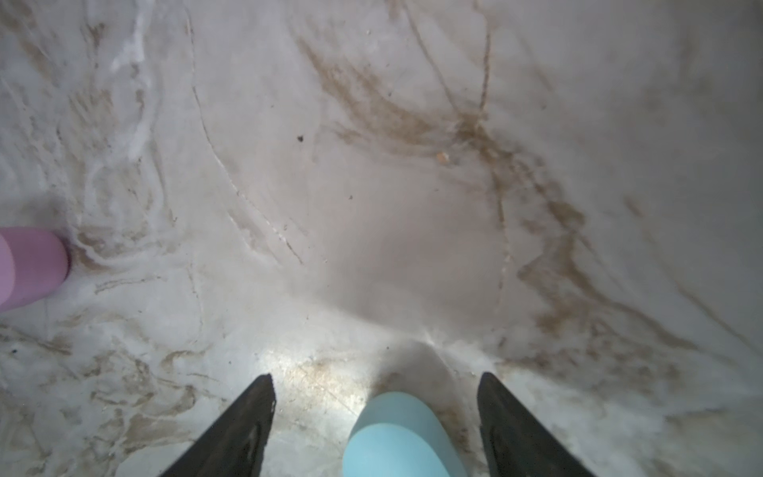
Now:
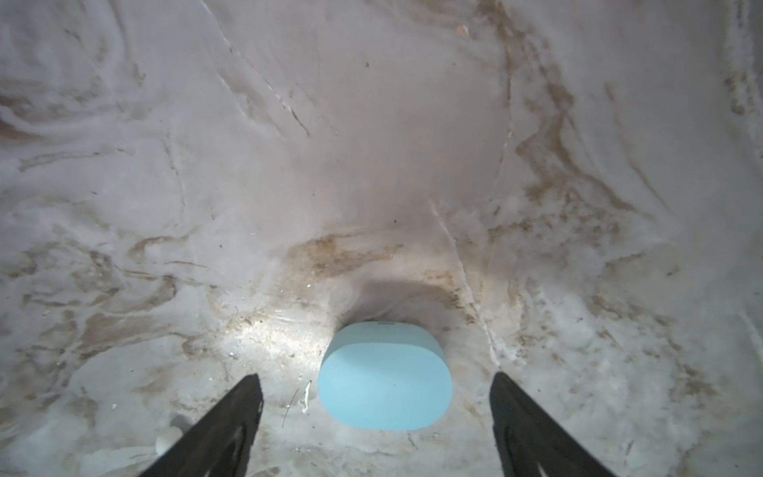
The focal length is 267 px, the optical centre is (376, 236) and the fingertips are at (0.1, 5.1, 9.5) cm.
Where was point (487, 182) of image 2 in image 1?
[487, 310]
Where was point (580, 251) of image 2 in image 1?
[623, 397]
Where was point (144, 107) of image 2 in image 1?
[175, 242]
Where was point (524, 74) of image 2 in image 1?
[518, 194]
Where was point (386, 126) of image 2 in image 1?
[373, 253]
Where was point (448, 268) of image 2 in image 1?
[450, 403]
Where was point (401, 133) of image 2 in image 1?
[388, 259]
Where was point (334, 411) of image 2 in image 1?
out of view
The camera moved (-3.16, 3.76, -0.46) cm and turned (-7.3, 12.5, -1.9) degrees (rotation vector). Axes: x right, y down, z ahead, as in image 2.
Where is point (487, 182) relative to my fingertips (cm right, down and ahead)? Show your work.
In image 1: (487, 310)
Lens distortion: small, but non-square pixels can throw off triangulation
Depth by eye ≈ 12.2 cm
Right of the camera ≈ 5.1 cm
Down from the camera ≈ -2.3 cm
Offset = (right, down, depth) − fingertips = (5.1, -2.3, 12.2) − (0.1, 5.1, 9.5) = (5.0, -7.4, 2.7) cm
Between the fingers? no
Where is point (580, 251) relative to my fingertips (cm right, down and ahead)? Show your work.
In image 1: (623, 397)
Lens distortion: small
Without the rotation = (623, 397) rotated by (7.3, -12.5, 1.9) degrees = (518, 340)
Shift in y = 340 − 251 = 89 px
Pixels from centre = 340 − 236 = 104 px
Depth = (focal length × move down − pixels from centre × move ahead) / shift = (267 × 3.76 − 104 × (-0.46)) / 89 = (1003.92 − (-47.84)) / 89 = 1051.76 / 89 = 11.8 cm
Right of the camera = (x − centre x) × depth / focal length = (580 − 376) × 11.8 / 267 = 9.0 cm
Down from the camera = (y − centre y) × depth / focal length = (251 − 236) × 11.8 / 267 = 0.7 cm
Offset = (right, down, depth) − fingertips = (9.0, 0.7, 11.8) − (0.1, 5.1, 9.5) = (8.9, -4.4, 2.3) cm
Between the fingers? no
